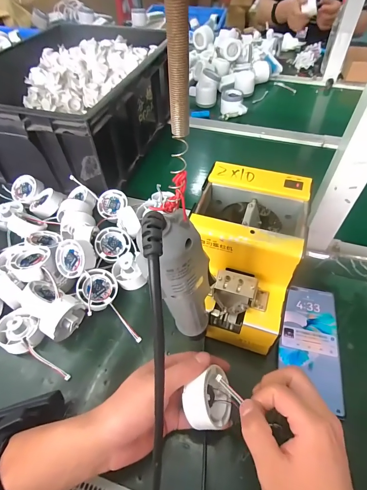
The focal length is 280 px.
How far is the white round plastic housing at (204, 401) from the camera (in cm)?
27.3
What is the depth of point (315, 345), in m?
0.359
